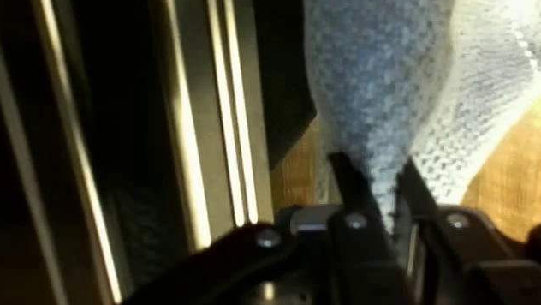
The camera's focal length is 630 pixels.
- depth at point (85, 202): 0.149 metres
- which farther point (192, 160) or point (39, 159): Point (192, 160)
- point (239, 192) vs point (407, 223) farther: Point (239, 192)
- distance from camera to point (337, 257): 0.115 metres
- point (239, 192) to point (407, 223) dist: 0.102 metres
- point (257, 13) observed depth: 0.245 metres
